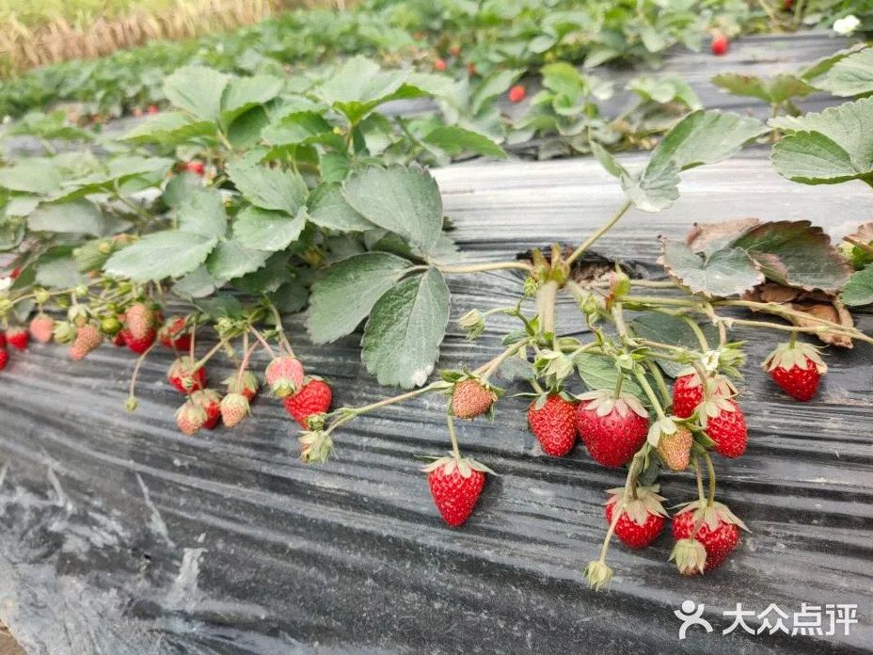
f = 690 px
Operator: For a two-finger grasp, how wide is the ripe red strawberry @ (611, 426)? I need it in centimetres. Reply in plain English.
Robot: The ripe red strawberry @ (611, 426) measures 3 cm across.
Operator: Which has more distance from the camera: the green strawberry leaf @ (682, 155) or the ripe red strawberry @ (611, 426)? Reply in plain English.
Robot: Comparing the green strawberry leaf @ (682, 155) and the ripe red strawberry @ (611, 426), the more distant object is the green strawberry leaf.
